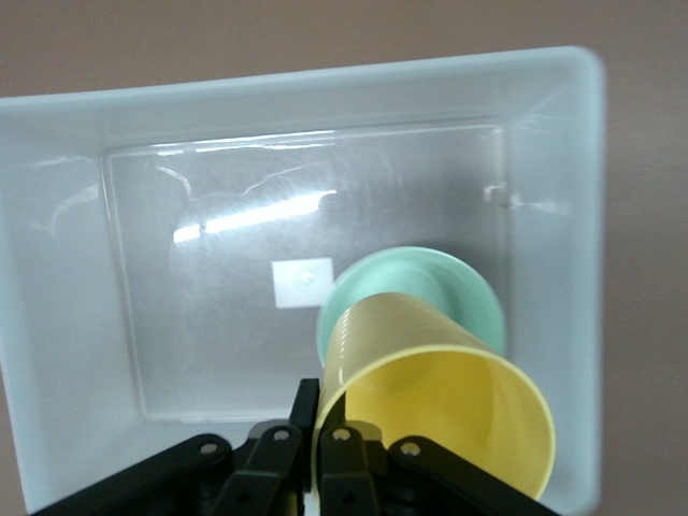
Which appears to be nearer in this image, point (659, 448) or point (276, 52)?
point (276, 52)

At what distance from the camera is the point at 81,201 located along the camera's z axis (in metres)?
0.286

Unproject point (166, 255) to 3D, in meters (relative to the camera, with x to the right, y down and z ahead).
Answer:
(-0.138, -0.006, 0.317)

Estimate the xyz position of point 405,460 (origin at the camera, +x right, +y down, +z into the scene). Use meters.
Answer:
(0.015, 0.050, 0.105)

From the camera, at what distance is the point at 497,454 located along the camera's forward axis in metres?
0.155

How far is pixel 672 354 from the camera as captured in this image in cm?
31.1

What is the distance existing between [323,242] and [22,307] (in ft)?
0.616

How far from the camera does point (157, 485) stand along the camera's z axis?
9.5 cm

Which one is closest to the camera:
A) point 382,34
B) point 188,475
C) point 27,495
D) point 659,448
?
point 188,475

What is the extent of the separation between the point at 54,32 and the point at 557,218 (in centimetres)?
36.6

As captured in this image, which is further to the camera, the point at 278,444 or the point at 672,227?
the point at 672,227

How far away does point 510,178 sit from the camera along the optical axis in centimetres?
29.6

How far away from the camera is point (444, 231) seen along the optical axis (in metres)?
0.305

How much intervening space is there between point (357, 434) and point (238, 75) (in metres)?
0.269

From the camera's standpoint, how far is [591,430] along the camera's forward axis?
0.220 meters

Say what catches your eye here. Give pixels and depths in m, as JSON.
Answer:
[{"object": "bowl", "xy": [452, 282], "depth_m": 0.294}]

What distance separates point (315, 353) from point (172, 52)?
0.244 m

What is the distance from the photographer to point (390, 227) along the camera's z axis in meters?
0.306
